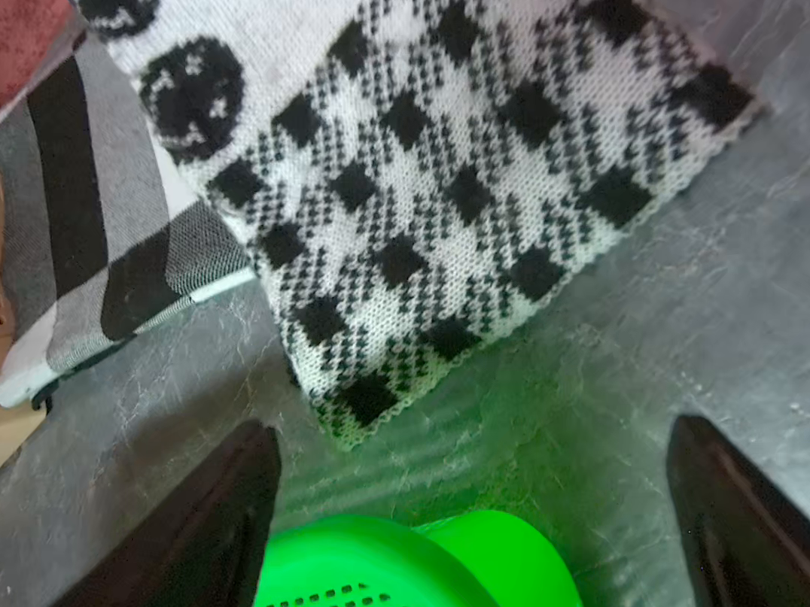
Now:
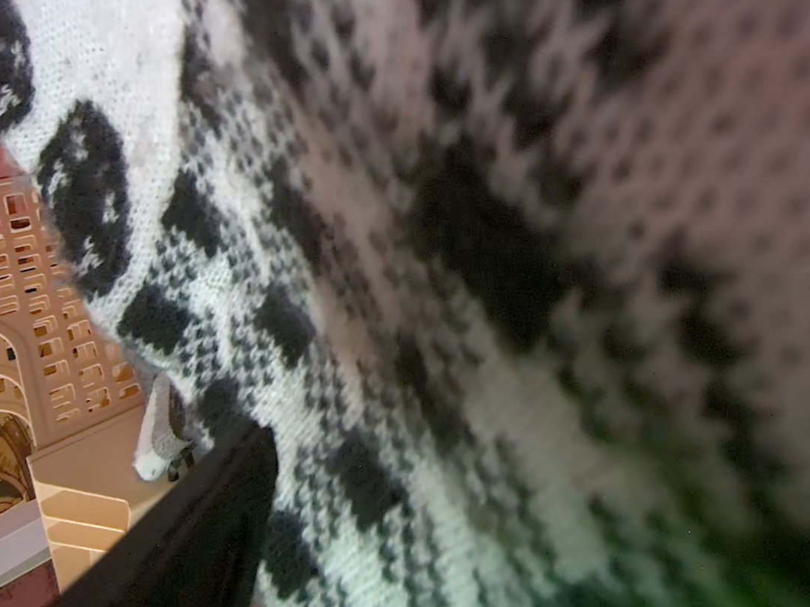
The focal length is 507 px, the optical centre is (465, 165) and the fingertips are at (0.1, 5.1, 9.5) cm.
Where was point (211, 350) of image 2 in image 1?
[276, 207]
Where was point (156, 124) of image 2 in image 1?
[287, 64]
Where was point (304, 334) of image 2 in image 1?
[368, 191]
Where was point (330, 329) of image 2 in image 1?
[396, 183]
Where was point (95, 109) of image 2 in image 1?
[221, 45]
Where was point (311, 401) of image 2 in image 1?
[362, 229]
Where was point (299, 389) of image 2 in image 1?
[353, 225]
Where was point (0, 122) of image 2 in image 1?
[112, 32]
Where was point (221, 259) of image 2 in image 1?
[307, 150]
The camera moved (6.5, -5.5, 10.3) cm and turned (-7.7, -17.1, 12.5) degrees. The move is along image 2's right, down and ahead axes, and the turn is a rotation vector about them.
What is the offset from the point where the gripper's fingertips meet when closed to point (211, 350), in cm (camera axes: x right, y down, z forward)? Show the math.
In image 1: (276, 207)
Lens distortion: small
With the camera's turn undone = (276, 207) rotated by (7.7, 17.1, -12.5) degrees = (440, 160)
Parallax in x = 440 - 211 = 229 px
Pixels from centre = 440 - 465 = -25 px
Depth = (focal length × move right - pixels from centre × move ahead) / parallax = (507 × 6.5 - (-25) × 10.3) / 229 = (3295.5 - (-257.5)) / 229 = 3553 / 229 = 15.5 cm
Right of the camera ≈ -7.8 cm
Down from the camera ≈ 5.3 cm
Offset = (right, down, depth) - fingertips = (-7.8, 5.3, 15.5) - (0.1, 5.1, 9.5) = (-7.9, 0.2, 6.0) cm
Between the fingers? no
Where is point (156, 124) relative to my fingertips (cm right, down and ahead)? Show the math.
In image 1: (287, 64)
Lens distortion: small
With the camera's turn undone = (287, 64) rotated by (7.7, 17.1, -12.5) degrees = (417, 24)
Parallax in x = 417 - 156 = 261 px
Pixels from centre = 417 - 465 = -48 px
Depth = (focal length × move right - pixels from centre × move ahead) / parallax = (507 × 6.5 - (-48) × 10.3) / 261 = (3295.5 - (-494.4)) / 261 = 3789.9 / 261 = 14.5 cm
Right of the camera = (x - centre x) × depth / focal length = (156 - 465) × 14.5 / 507 = -8.8 cm
Down from the camera = (y - centre y) × depth / focal length = (124 - 165) × 14.5 / 507 = -1.2 cm
Offset = (right, down, depth) - fingertips = (-8.8, -1.2, 14.5) - (0.1, 5.1, 9.5) = (-8.9, -6.3, 5.0) cm
Between the fingers? no
